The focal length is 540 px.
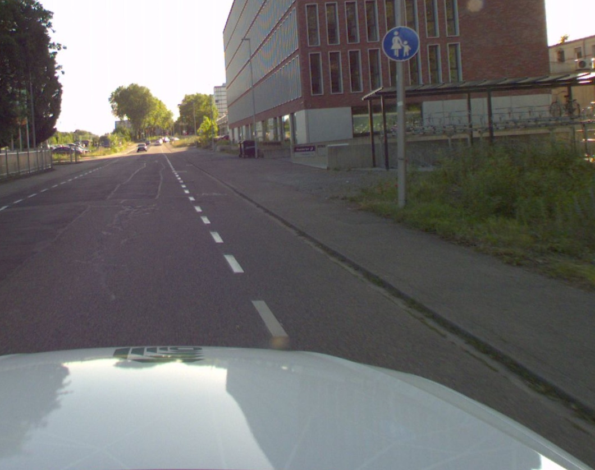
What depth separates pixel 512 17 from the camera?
132 ft

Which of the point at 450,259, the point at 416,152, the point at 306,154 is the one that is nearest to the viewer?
the point at 450,259

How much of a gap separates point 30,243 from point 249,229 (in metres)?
3.65

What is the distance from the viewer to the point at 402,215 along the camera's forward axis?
10106 mm

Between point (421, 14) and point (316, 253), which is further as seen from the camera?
point (421, 14)

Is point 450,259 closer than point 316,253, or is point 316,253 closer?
point 450,259

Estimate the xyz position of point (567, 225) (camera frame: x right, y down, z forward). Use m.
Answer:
(3.48, -0.22, 8.74)

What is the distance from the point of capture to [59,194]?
1635 cm

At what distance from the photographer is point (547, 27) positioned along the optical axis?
4093 centimetres

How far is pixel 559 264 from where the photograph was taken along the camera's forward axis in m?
7.03

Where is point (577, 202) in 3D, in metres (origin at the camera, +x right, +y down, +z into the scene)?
(3.87, -0.56, 9.33)

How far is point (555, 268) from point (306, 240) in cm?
322

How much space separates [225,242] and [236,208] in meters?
4.28

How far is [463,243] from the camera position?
27.4 ft

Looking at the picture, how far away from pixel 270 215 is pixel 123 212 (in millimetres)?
3219

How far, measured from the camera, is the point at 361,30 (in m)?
37.9

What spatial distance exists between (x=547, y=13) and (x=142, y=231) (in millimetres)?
39905

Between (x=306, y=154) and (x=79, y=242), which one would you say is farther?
(x=306, y=154)

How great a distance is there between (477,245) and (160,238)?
4.35m

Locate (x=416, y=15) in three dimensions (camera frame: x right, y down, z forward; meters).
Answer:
(7.96, -15.07, 39.30)

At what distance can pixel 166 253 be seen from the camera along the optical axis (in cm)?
737

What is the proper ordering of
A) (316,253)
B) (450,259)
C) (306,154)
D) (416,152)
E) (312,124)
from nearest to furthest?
(450,259) → (316,253) → (416,152) → (306,154) → (312,124)

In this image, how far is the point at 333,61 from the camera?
4056 centimetres
